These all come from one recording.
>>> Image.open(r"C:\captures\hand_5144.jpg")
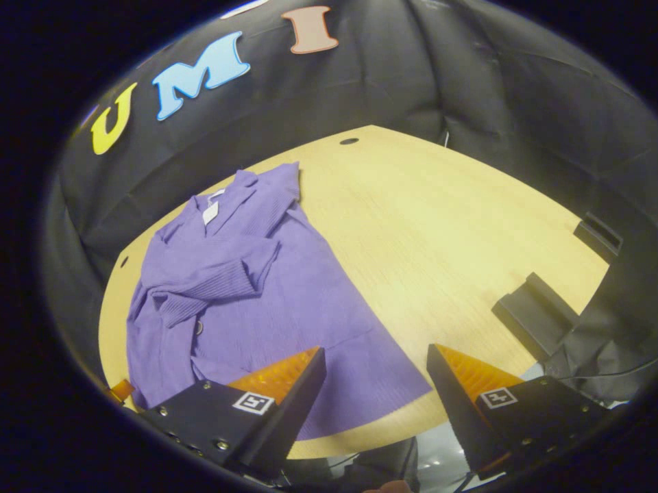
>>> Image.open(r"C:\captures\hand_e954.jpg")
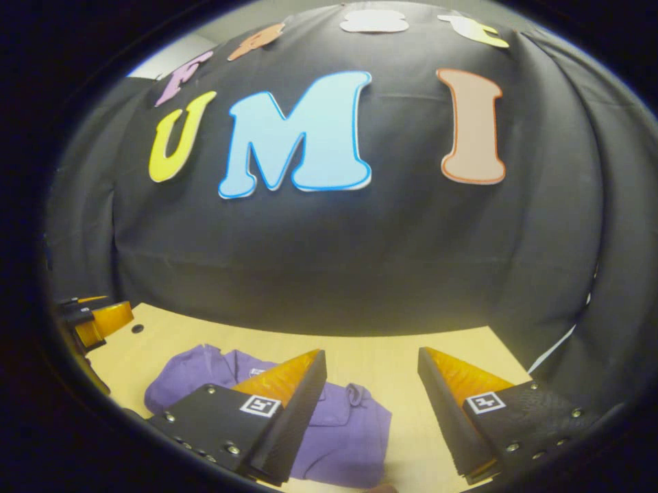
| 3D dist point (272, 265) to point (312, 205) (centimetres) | 17 |
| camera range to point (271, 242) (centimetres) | 44 |
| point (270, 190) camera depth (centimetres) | 42 |
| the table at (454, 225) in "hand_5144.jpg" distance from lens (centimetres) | 21 |
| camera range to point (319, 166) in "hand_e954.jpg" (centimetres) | 38 |
